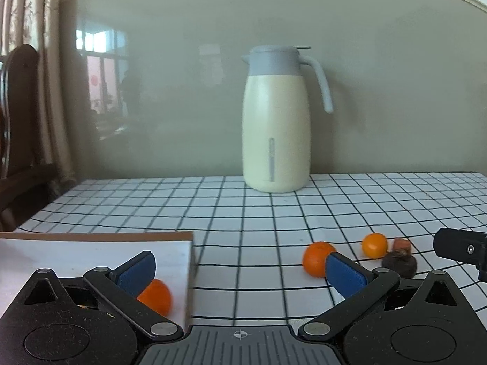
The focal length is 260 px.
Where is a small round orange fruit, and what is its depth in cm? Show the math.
Position in the image: (315, 254)
Opposite edges: (310, 275), (324, 241)
Span in the image = √((324 − 310)² + (275 − 241)²) = 37 px
Physical span ≈ 3.8 cm
Depth = focal length × physical span ÷ span in the image = 260 × 3.8 ÷ 37 = 26.7 cm
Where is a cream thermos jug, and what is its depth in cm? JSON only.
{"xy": [276, 117], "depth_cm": 43.1}
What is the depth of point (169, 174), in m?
0.620
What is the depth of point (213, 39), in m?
0.507
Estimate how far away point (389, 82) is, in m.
0.512
